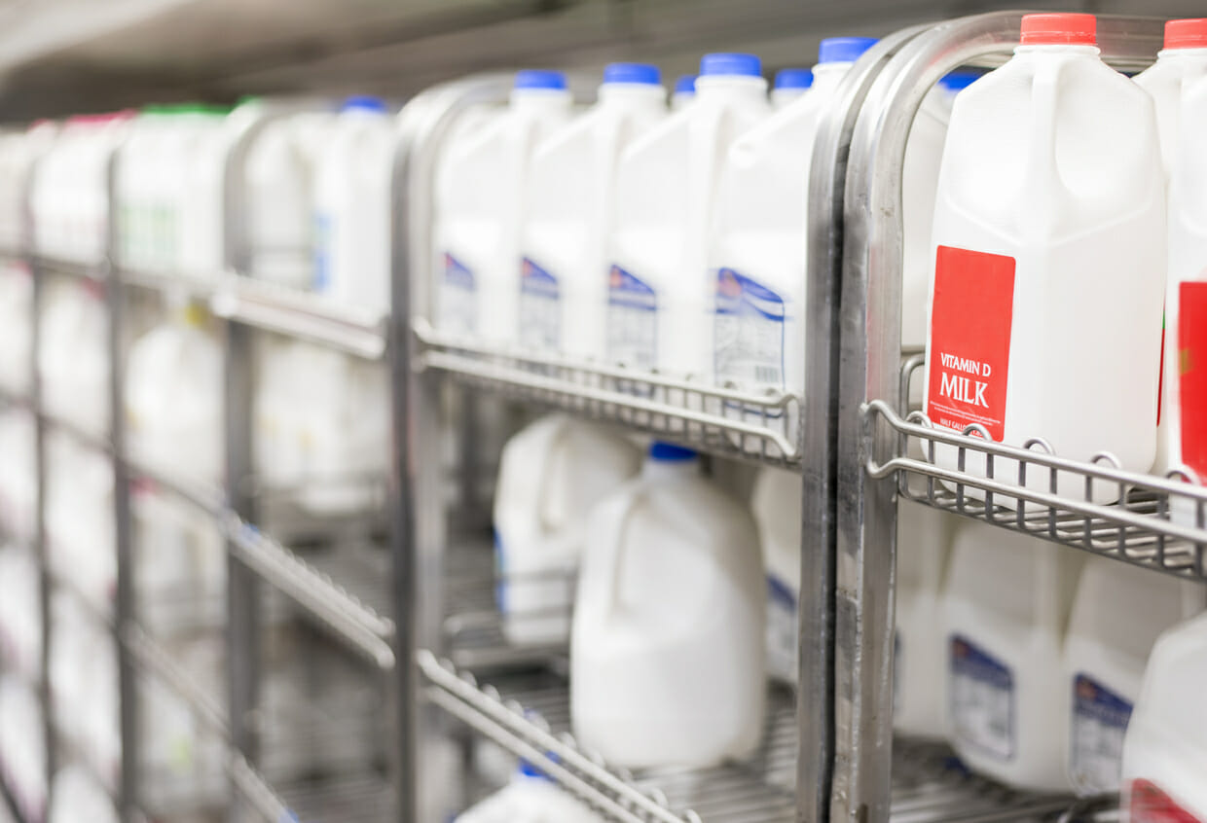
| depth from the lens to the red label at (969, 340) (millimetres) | 1076 |
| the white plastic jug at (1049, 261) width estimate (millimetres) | 123 |
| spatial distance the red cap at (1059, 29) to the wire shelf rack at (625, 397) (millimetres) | 435 |
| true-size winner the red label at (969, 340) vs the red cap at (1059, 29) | red label |
